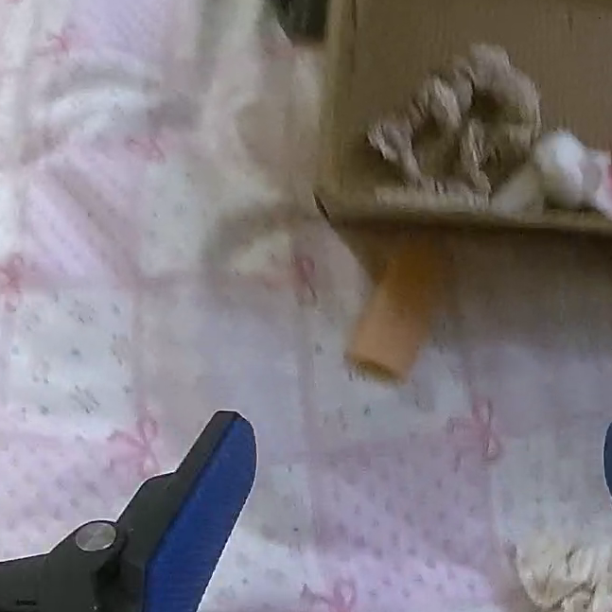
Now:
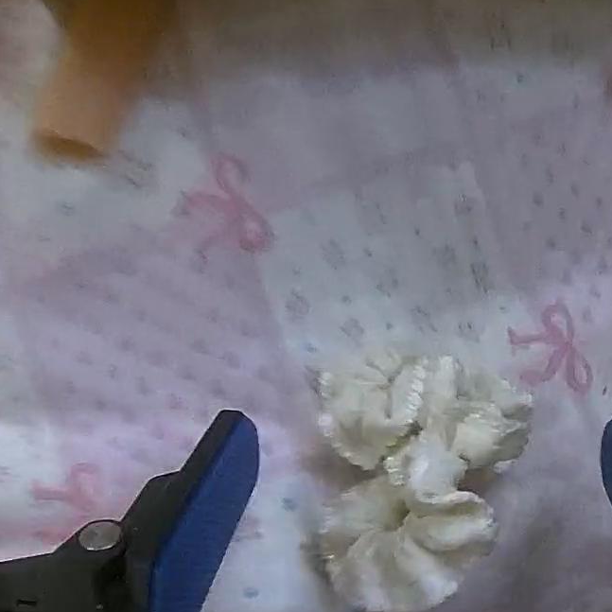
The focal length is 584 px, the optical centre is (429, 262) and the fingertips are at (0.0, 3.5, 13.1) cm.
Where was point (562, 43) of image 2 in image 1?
out of view
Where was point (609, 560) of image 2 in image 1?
out of view
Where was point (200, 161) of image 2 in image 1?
[463, 397]
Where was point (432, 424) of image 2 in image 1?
[596, 582]
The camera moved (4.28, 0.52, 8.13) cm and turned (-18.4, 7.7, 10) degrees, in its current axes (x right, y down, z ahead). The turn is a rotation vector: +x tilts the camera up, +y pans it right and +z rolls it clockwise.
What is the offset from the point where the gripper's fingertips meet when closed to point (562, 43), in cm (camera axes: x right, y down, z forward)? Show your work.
In image 1: out of view, so can't triangulate
Estimated depth: about 16.5 cm
Right of the camera: about 4.0 cm
Down from the camera: about -6.6 cm
Offset = (right, down, depth) - fingertips = (4.0, -6.6, 16.5) - (0.0, 3.5, 13.1) = (4.0, -10.1, 3.4) cm
Would the fingertips close on that exact spot? no
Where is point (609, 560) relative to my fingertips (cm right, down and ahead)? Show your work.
In image 1: out of view, so can't triangulate
Estimated depth: about 13.9 cm
Right of the camera: about 4.9 cm
Down from the camera: about 8.1 cm
Offset = (right, down, depth) - fingertips = (4.9, 8.1, 13.9) - (0.0, 3.5, 13.1) = (4.9, 4.6, 0.8) cm
Would the fingertips close on that exact spot? no
